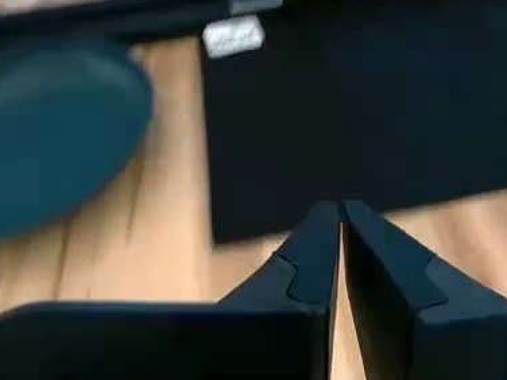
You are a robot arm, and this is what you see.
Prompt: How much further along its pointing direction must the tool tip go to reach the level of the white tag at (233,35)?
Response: 364mm

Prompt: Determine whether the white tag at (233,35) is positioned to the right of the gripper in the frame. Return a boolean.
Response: false

